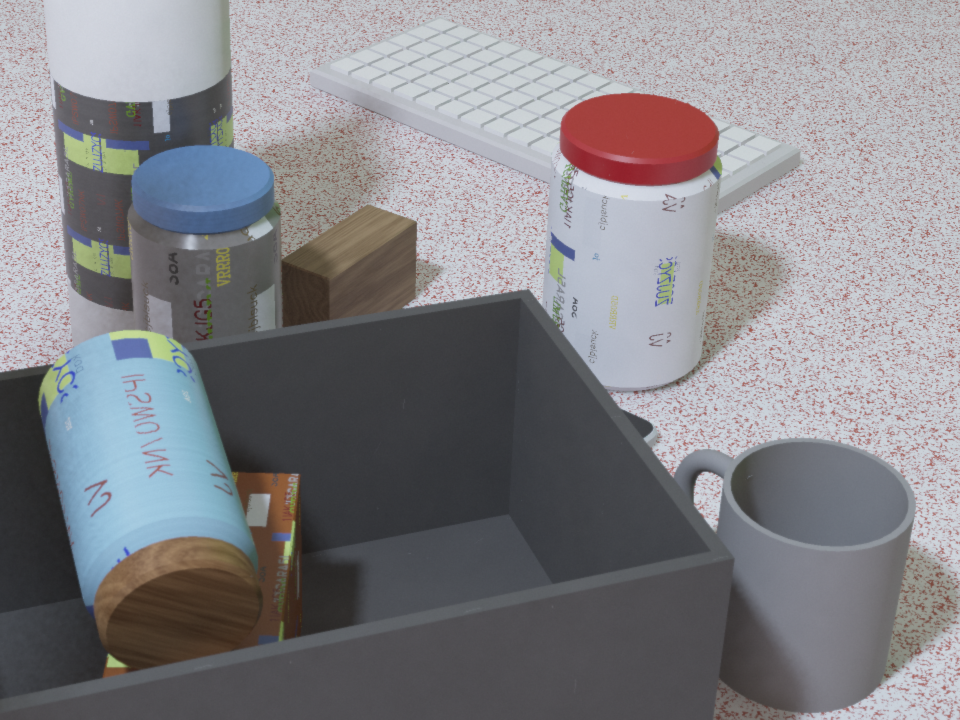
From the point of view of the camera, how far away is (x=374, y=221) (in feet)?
3.487

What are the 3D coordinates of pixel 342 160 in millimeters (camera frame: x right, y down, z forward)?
(-86, -124, 1232)

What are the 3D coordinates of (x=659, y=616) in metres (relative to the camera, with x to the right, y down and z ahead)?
(0.065, 0.092, 0.713)

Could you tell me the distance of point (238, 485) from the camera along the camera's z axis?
0.804 m

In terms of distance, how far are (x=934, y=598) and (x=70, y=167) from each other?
0.457 metres

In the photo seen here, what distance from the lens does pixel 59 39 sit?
0.931 meters

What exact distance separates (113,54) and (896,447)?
42.6 cm

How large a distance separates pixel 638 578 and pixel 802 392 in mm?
352

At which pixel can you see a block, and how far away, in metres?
(352, 269), 1.025 metres

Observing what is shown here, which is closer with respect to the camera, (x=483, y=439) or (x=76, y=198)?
(x=483, y=439)

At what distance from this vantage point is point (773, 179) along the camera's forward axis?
1.227 metres

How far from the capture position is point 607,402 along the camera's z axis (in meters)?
0.794

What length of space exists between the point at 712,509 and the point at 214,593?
32.5 centimetres

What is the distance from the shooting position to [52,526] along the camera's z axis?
2.743ft

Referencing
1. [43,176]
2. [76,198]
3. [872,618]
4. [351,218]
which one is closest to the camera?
[872,618]

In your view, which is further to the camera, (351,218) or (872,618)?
(351,218)

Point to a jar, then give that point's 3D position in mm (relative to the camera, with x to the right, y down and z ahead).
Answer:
(205, 244), at (-125, -53, 904)

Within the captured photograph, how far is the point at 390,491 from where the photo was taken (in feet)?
2.924

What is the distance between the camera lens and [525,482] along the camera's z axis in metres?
0.894
